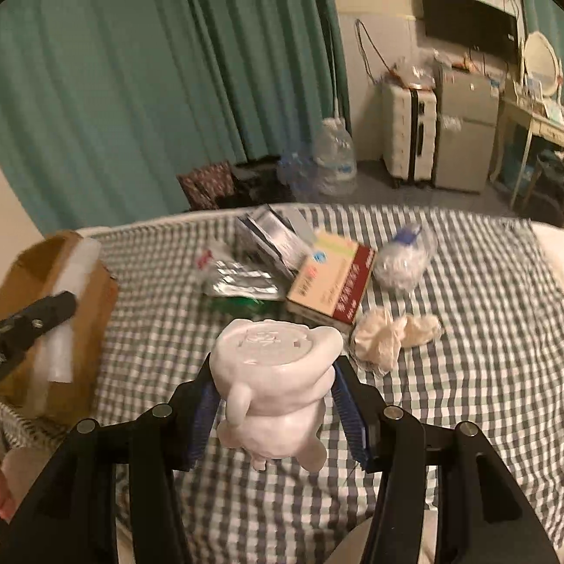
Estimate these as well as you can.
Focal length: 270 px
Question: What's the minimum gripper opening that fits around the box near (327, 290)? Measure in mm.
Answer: approximately 69 millimeters

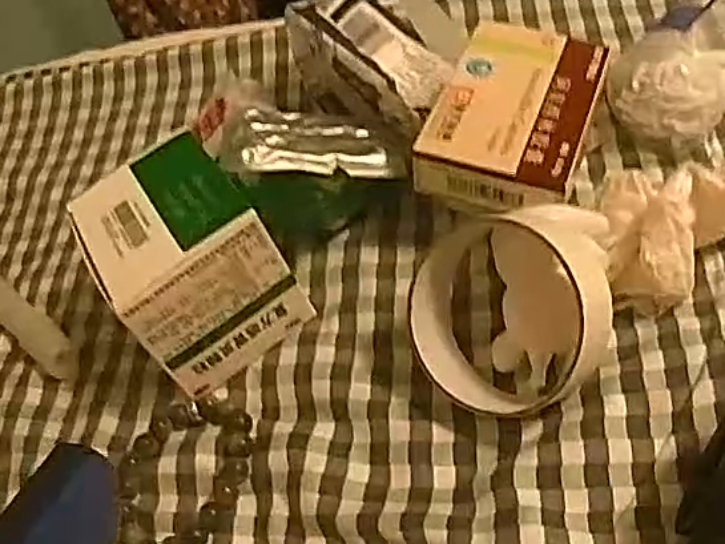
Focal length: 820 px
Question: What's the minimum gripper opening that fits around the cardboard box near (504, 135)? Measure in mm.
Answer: approximately 68 millimeters

